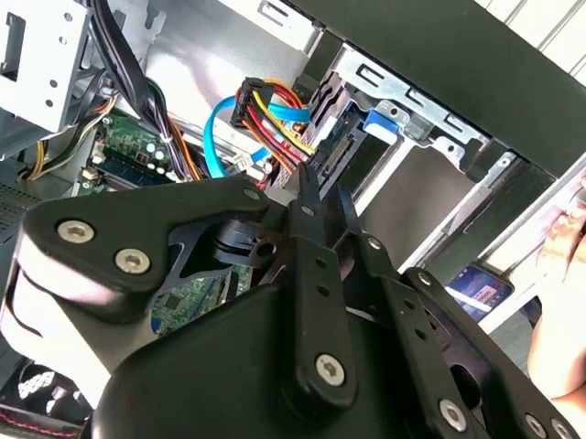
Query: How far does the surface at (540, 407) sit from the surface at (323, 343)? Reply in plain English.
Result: It's about 58 mm.
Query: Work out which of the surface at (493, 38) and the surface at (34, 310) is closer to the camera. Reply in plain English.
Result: Looks like the surface at (34, 310).
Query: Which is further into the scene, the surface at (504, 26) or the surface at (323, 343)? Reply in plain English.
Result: The surface at (504, 26), by depth.
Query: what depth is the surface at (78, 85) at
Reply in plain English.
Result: Maybe 242 mm.
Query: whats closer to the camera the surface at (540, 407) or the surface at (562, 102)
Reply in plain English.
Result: The surface at (540, 407), I think.
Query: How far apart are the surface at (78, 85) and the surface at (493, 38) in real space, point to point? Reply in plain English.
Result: About 246 mm apart.
